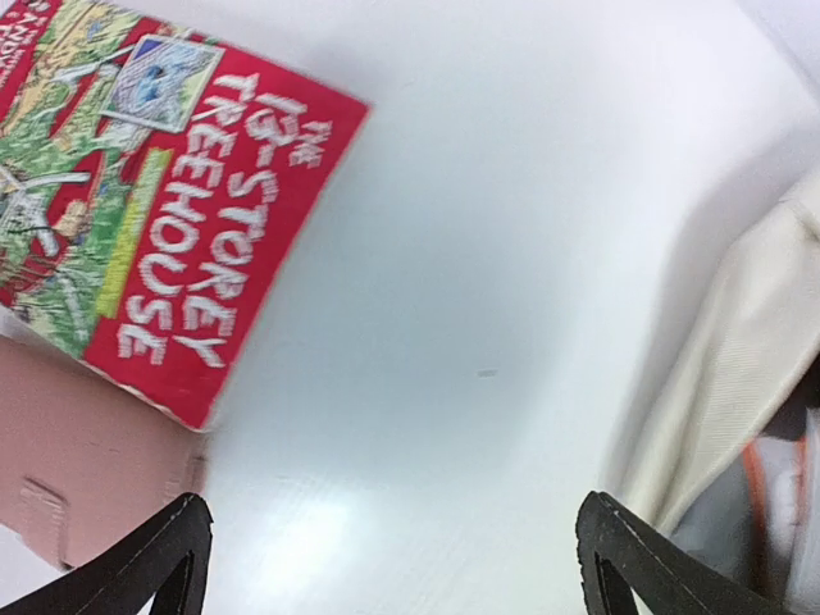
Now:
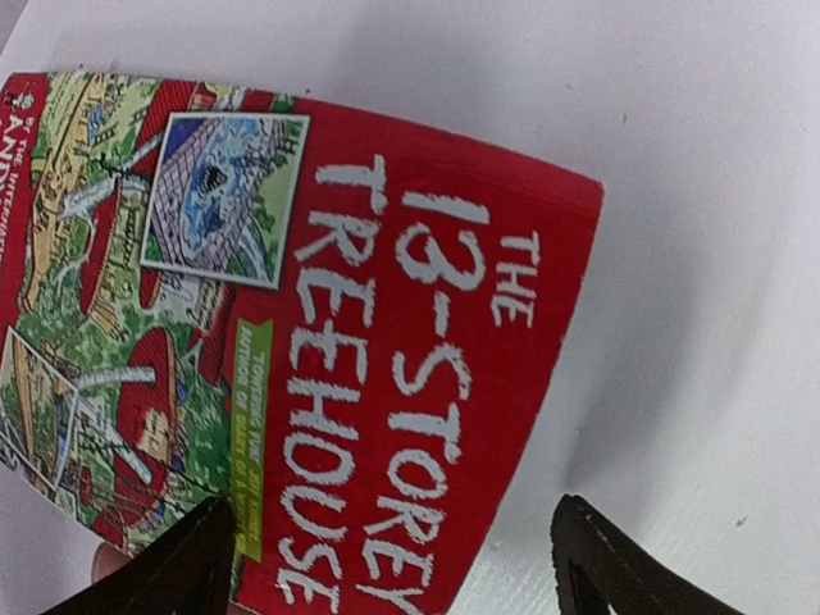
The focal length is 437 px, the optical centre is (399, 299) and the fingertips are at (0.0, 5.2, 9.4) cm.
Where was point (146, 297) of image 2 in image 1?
[96, 132]
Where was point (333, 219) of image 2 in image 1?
[219, 102]
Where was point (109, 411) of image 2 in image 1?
[43, 202]
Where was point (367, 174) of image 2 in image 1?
[245, 82]
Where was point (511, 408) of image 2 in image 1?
[294, 209]
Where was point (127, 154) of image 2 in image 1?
[109, 52]
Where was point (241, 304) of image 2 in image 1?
[156, 139]
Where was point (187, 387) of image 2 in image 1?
[104, 185]
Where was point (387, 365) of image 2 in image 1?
[228, 179]
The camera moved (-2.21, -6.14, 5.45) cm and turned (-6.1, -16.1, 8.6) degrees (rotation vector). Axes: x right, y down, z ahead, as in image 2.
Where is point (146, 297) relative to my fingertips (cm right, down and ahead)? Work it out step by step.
Same point in image 1: (96, 132)
Lens distortion: too large to triangulate
Depth ~ 9.2 cm
Right of the camera ~ -6.0 cm
Down from the camera ~ 0.0 cm
From the fingertips = (right, down, depth) - fingertips = (-6.0, 0.0, 9.2) - (0.0, 5.2, 9.4) = (-6.0, -5.2, -0.2) cm
Is that point where the fingertips would close? no
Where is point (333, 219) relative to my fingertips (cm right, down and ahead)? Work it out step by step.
Same point in image 1: (219, 102)
Lens distortion: too large to triangulate
Depth ~ 8.7 cm
Right of the camera = (x - centre x) * depth / focal length = (333 - 399) * 8.7 / 437 = -1.3 cm
Down from the camera = (y - centre y) * depth / focal length = (219 - 299) * 8.7 / 437 = -1.6 cm
From the fingertips = (right, down, depth) - fingertips = (-1.3, -1.6, 8.7) - (0.0, 5.2, 9.4) = (-1.3, -6.8, -0.7) cm
Is that point where the fingertips would close? no
